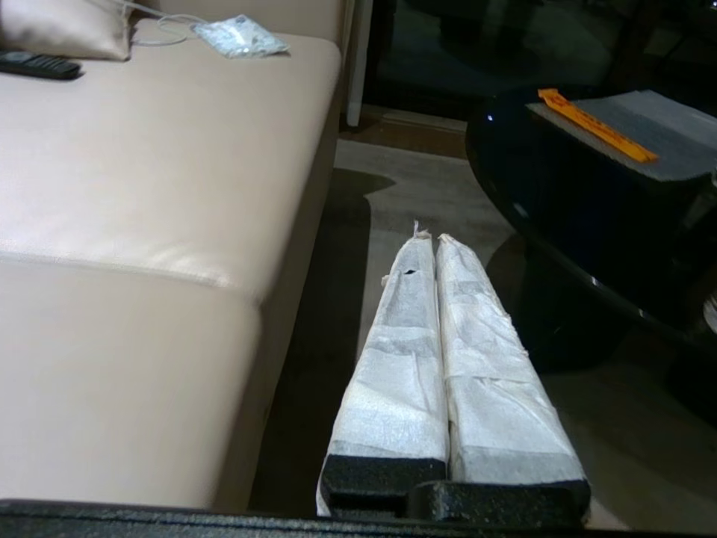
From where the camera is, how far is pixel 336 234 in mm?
1265

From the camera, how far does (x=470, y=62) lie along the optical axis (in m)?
1.773

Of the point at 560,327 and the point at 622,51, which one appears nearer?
the point at 560,327

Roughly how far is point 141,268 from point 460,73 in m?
1.636

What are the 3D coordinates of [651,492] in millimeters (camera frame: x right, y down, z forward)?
(513, 392, 802)

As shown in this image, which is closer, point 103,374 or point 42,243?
point 103,374

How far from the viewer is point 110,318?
41.9 cm

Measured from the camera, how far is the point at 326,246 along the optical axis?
48.05 inches

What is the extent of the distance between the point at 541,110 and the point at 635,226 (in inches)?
14.65

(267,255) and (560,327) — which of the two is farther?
(560,327)

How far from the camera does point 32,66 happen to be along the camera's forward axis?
73.1cm

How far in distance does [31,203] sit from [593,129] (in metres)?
0.865

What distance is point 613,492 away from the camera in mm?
797

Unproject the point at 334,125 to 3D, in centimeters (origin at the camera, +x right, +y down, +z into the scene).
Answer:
(-4.8, -29.2, 99.5)

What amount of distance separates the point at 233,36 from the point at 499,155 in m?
0.547

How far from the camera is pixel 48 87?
0.719m

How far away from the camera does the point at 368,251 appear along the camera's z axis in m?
1.227

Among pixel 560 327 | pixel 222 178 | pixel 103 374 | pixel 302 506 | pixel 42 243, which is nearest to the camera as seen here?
pixel 103 374

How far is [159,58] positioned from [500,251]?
0.912 m

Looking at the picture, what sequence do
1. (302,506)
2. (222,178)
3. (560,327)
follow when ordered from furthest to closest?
1. (560,327)
2. (302,506)
3. (222,178)

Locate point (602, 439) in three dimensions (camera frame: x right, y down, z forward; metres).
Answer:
(0.461, 0.323, 0.876)

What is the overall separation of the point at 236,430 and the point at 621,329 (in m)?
0.771

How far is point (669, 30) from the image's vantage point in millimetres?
1636
